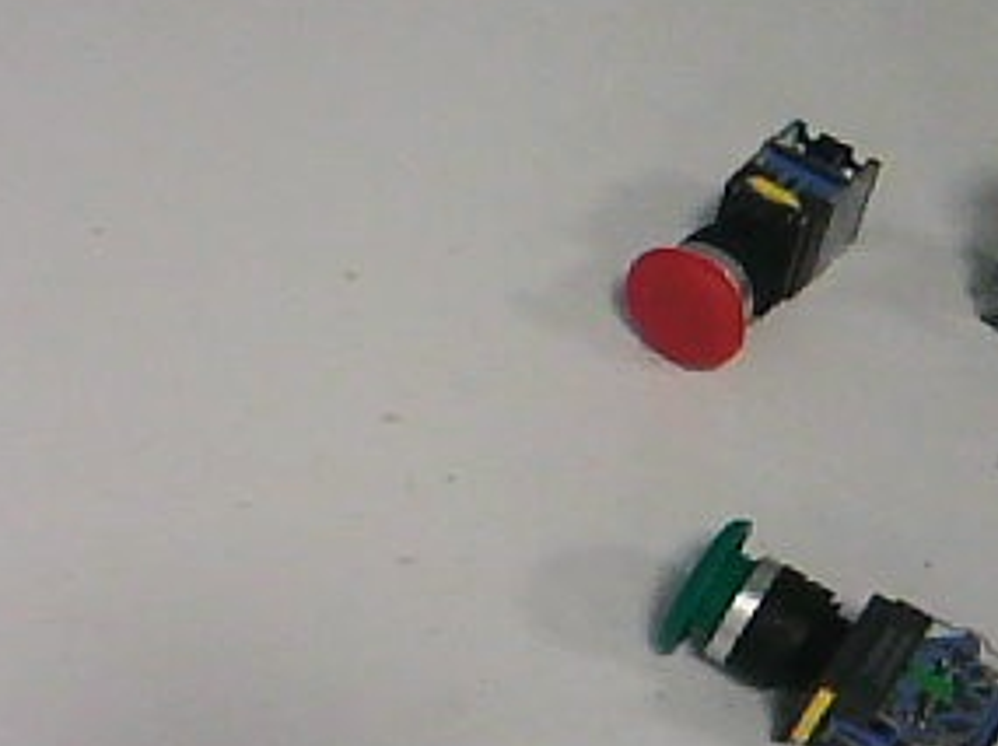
<question>Give your best guess for how wide the red-capped button at (684, 292) is. No need to be exact. Don't use digits.</question>
<answer>Four centimetres</answer>
<question>Report the depth value at the red-capped button at (684, 292). No need to be exact. Don't use digits.</question>
<answer>Forty-eight centimetres</answer>
